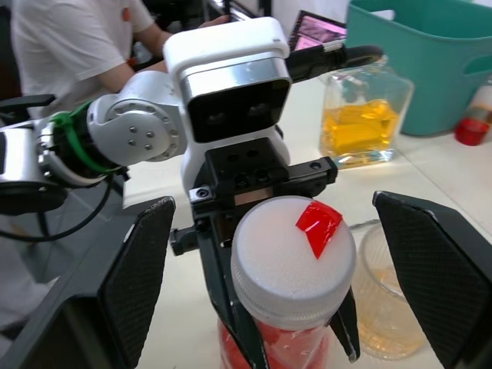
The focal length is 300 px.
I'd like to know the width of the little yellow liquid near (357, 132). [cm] About 9.7 centimeters
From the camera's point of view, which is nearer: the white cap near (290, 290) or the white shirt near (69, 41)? The white cap
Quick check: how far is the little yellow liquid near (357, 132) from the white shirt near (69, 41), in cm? About 77.6 centimeters
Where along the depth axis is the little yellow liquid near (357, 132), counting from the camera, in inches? About 15.7 inches
